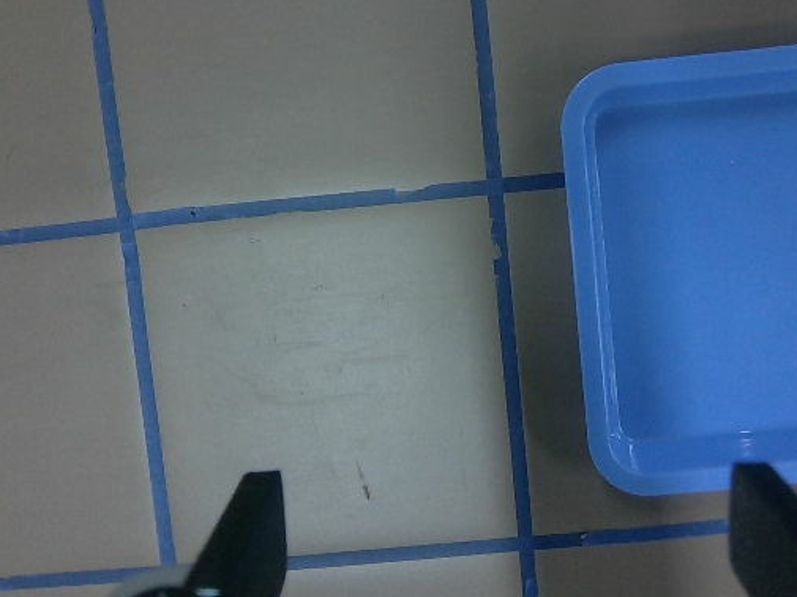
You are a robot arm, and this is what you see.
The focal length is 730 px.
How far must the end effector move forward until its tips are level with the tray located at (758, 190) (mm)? Around 313 millimetres
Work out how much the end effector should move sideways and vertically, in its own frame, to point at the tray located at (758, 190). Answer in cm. 18.5 centimetres right, 4.2 centimetres up
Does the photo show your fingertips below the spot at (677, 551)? No
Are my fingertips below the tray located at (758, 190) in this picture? Yes
